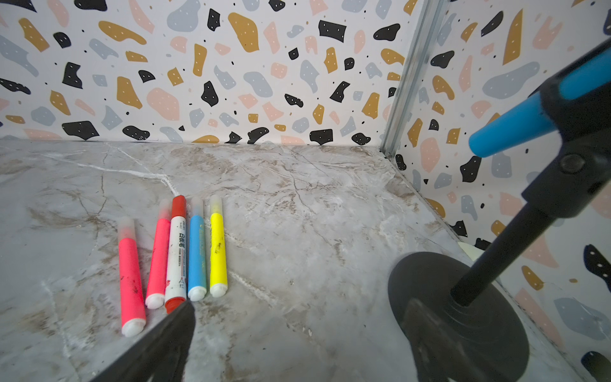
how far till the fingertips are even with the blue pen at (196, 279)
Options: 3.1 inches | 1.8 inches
3.1 inches
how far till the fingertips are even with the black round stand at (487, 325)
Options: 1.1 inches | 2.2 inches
2.2 inches
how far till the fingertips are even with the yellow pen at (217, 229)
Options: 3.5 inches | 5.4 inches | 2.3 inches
5.4 inches
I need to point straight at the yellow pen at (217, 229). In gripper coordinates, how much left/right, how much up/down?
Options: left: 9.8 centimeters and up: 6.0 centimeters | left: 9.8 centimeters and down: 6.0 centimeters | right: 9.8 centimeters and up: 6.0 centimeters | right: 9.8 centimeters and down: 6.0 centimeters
left: 9.8 centimeters and down: 6.0 centimeters
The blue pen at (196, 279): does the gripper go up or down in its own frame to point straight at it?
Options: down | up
down
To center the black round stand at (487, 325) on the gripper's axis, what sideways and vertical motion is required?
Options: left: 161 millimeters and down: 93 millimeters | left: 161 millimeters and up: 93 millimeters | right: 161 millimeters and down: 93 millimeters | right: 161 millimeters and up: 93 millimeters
right: 161 millimeters and down: 93 millimeters
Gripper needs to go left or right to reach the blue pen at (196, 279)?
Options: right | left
left
